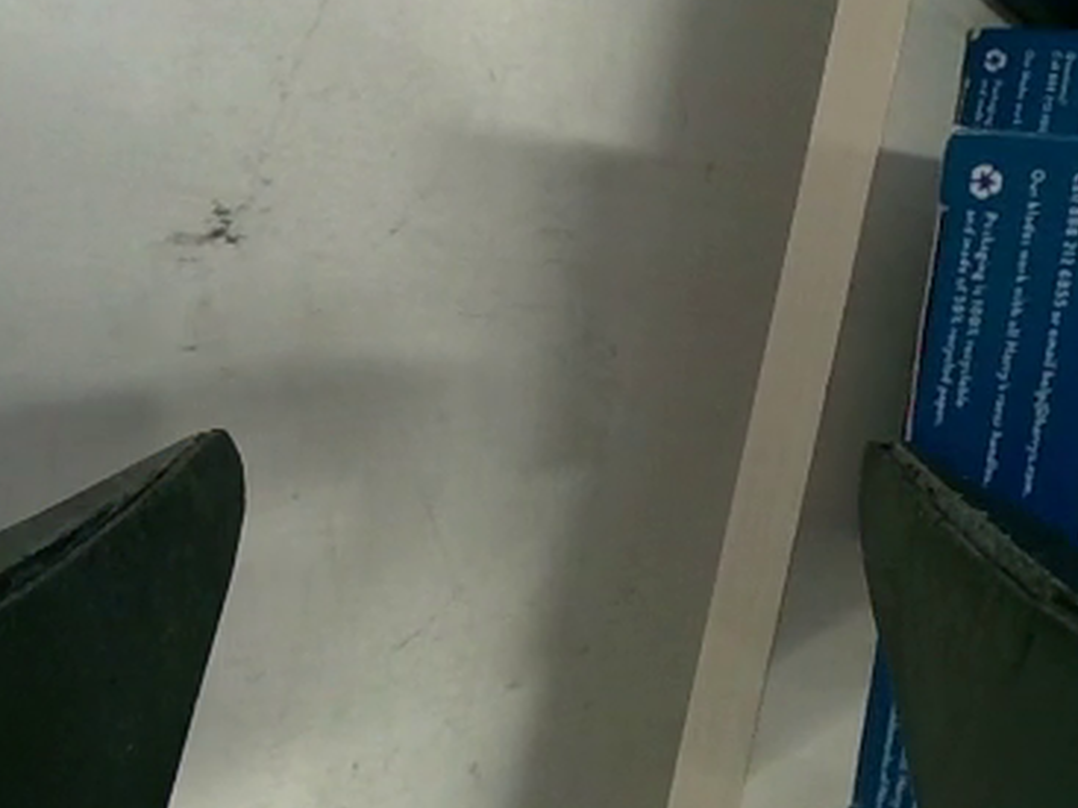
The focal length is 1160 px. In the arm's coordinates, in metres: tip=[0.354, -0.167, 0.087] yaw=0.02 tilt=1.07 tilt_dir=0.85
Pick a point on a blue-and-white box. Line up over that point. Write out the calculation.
Blue-and-white box: pixel (1032, 77)
Going straight down, the gripper lands at: (243, 375)
Gap right in the image ≈ 0.132 m
Gap up in the image ≈ 0.050 m
Image right, in the arm's axes = (cos(yaw), sin(yaw)) = (cos(0.02), sin(0.02)) = (1.000, 0.020)
Image up, in the arm's axes = (-sin(yaw), cos(yaw)) = (-0.020, 1.000)
Move = gap right * image right + gap up * image up = 0.132 * (1.000, 0.020) + 0.050 * (-0.020, 1.000) = (0.131, 0.053) m
New position = tip + move = (0.354, -0.167) + (0.131, 0.053) = (0.485, -0.114) m
Length of the move = sqrt(0.131^2 + 0.053^2) = 0.141 m
Lined up before moving (within 0.02 m)? 0.141 >= 0.02, so no
